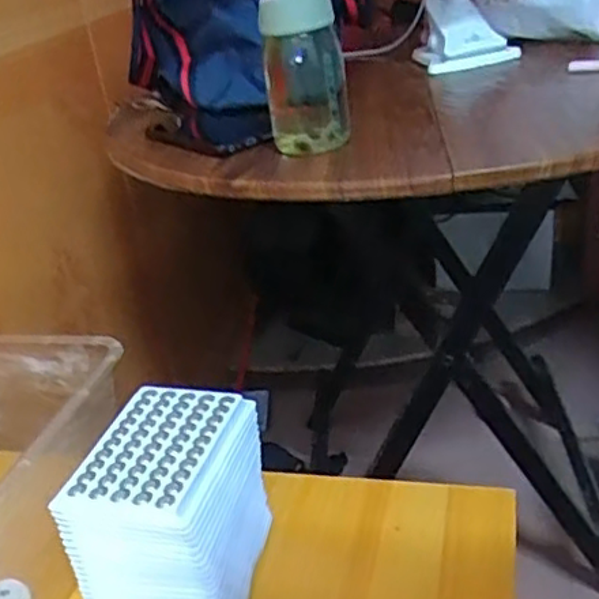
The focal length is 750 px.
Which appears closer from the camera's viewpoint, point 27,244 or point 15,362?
point 15,362

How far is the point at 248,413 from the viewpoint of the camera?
53.8 centimetres

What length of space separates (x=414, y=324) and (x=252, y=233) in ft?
1.360

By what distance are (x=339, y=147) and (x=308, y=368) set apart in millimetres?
926

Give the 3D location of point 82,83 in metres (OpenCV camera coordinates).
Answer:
(-0.290, -0.288, 1.007)

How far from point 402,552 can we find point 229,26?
539 mm

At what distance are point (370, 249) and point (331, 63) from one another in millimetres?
843

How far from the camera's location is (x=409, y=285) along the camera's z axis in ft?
5.103

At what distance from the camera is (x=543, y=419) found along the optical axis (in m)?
1.459

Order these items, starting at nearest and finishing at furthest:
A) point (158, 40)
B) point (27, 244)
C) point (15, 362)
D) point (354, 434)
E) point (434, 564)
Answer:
1. point (434, 564)
2. point (15, 362)
3. point (158, 40)
4. point (27, 244)
5. point (354, 434)

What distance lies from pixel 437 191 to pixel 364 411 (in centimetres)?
98.0

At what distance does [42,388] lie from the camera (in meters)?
0.620

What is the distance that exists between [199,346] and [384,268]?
410 millimetres

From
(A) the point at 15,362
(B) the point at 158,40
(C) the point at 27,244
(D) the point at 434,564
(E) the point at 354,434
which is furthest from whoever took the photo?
(E) the point at 354,434

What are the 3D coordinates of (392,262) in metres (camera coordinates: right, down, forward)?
(0.182, -0.073, 1.491)

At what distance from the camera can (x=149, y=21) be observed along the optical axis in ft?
2.579

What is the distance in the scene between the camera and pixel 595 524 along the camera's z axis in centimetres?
102.5

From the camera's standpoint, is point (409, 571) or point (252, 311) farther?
point (252, 311)

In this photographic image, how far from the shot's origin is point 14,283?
898 millimetres

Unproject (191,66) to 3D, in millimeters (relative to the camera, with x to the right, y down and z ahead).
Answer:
(-117, -252, 821)

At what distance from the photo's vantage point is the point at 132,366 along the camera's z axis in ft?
3.776

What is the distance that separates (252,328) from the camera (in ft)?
5.143
